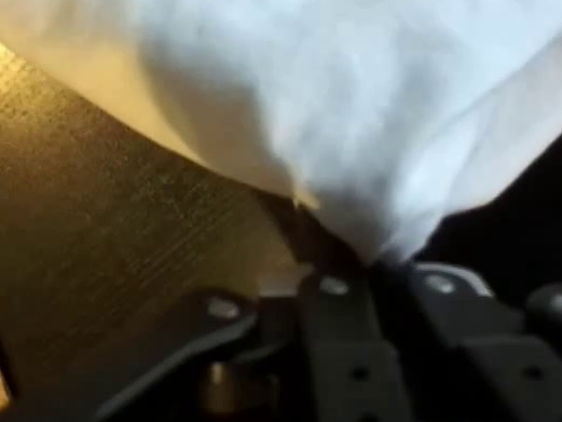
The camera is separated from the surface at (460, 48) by 14 cm.
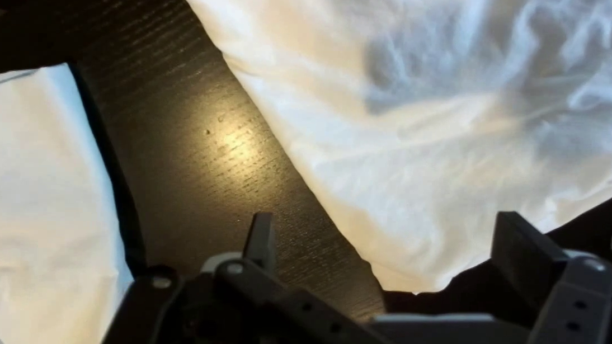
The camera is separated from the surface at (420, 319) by 10 cm.
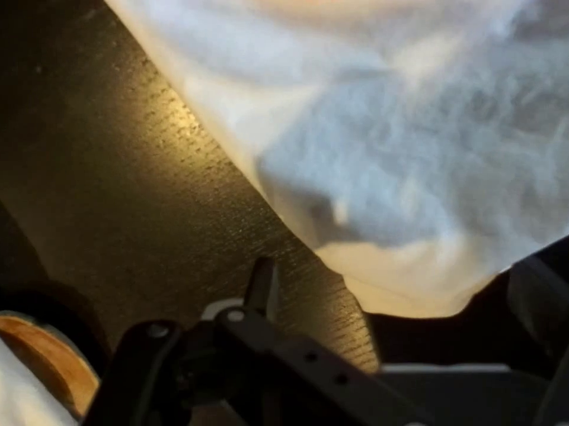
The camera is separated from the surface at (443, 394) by 9 cm.
